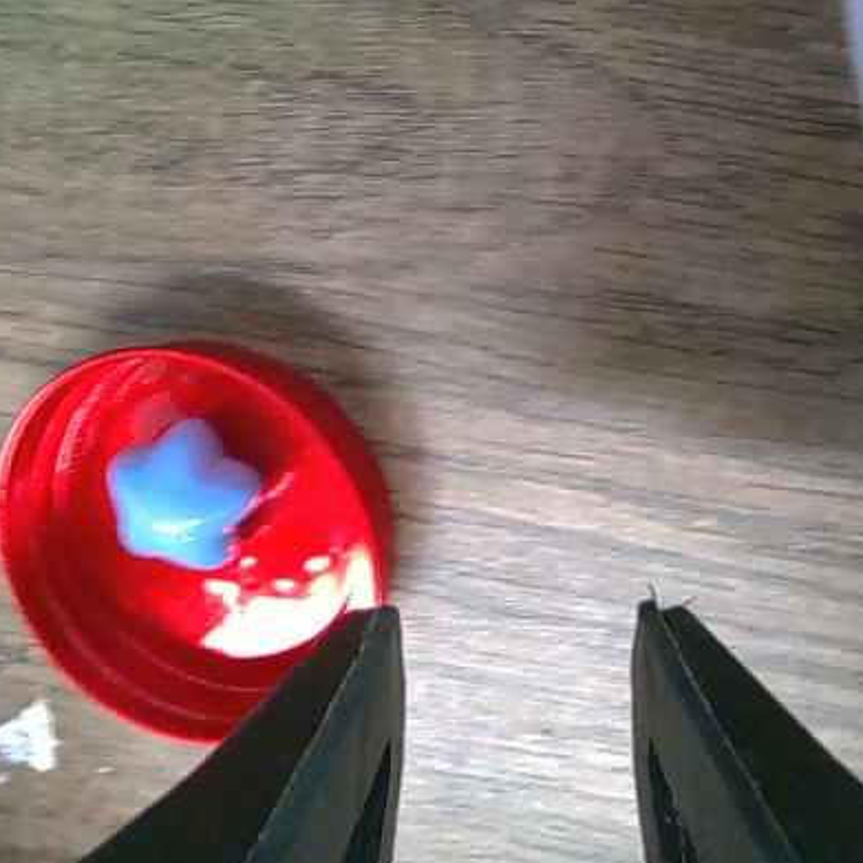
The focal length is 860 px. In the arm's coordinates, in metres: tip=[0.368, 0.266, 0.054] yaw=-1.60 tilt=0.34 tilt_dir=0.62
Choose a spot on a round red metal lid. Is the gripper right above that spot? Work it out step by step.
Round red metal lid: pixel (164, 641)
Going straight down, the gripper lands at: (565, 536)
Error right in the picture ≈ -0.069 m
Error up in the picture ≈ -0.025 m
Picture right, in the arm's axes = (cos(yaw), sin(yaw)) = (cos(-1.60), sin(-1.60)) = (-0.029, -1.000)
Picture up, in the arm's axes = (-sin(yaw), cos(yaw)) = (1.000, -0.029)
Move = error right × picture right + error up × picture up = -0.069 × (-0.029, -1.000) + (-0.025) × (1.000, -0.029) = (-0.023, 0.070) m
New position = tip + move = (0.368, 0.266) + (-0.023, 0.070) = (0.345, 0.336) m
Distance to move = √((-0.023)² + 0.070²) = 0.074 m
Lined up (within 0.02 m)? 0.074 ≥ 0.02, so no
